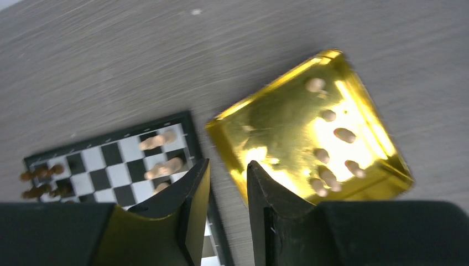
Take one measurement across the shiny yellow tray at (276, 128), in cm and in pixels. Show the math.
Actual size ≈ 18.0 cm
Opposite edges: (238, 188), (376, 114)
Apparent size = sqrt((376 - 238)^2 + (188 - 114)^2) = 157 px
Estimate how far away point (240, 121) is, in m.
0.314
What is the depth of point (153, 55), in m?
0.327
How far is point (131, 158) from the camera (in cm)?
33.5
